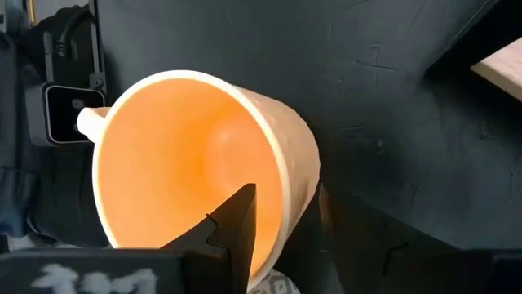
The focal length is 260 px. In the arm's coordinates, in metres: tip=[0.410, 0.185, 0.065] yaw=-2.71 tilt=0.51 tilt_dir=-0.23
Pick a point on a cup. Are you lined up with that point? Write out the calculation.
Cup: at (194, 137)
Where the gripper would land: (318, 172)
Gap right in the image: about -0.063 m
Gap up in the image: about 0.023 m
Image right, in the arm's axes = (cos(yaw), sin(yaw)) = (cos(-2.71), sin(-2.71)) = (-0.908, -0.418)
Image up, in the arm's axes = (-sin(yaw), cos(yaw)) = (0.418, -0.908)
Move = gap right * image right + gap up * image up = -0.063 * (-0.908, -0.418) + 0.023 * (0.418, -0.908) = (0.067, 0.005) m
New position = tip + move = (0.410, 0.185) + (0.067, 0.005) = (0.477, 0.190) m
Distance to move = sqrt(0.067^2 + 0.005^2) = 0.067 m
Lined up (within 0.02 m)? 0.067 >= 0.02, so no
